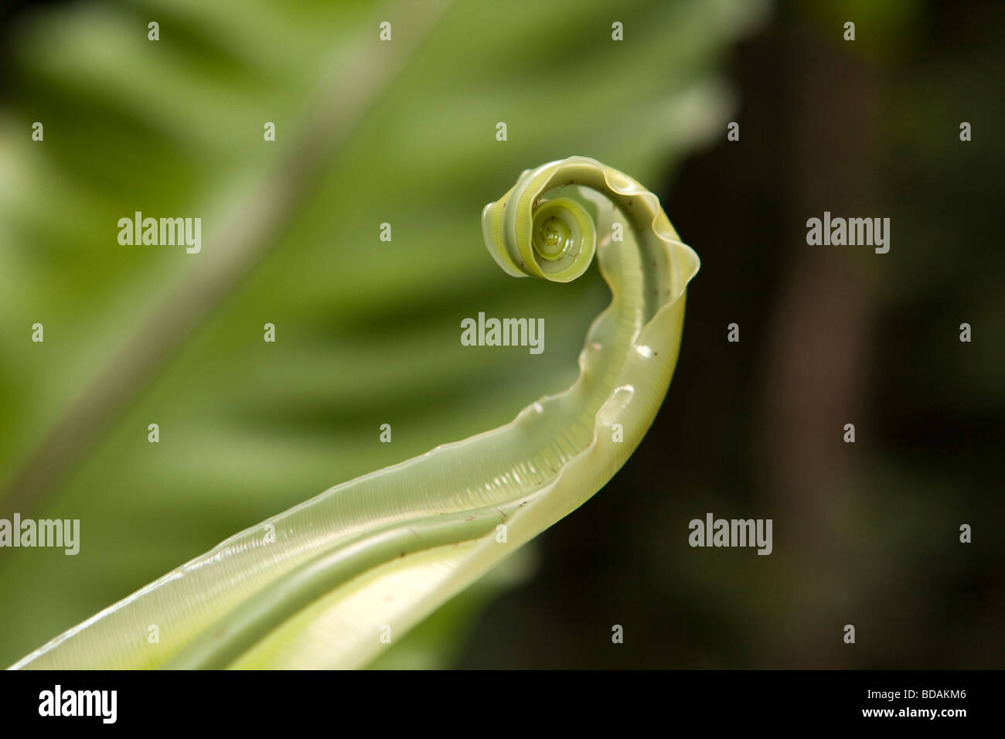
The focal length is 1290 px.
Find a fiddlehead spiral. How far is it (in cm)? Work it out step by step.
Location: (447, 484)
Opposite edges: (20, 665), (689, 247)
Apparent size = √((689 − 20)² + (665 − 247)²) = 789 px
Real size ≈ 14.0 cm
Distance = focal length × real size ÷ apparent size = 1290 × 14.0 ÷ 789 = 22.9 cm
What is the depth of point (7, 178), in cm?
33.4
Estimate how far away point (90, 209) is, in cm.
33.4
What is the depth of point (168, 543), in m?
0.33
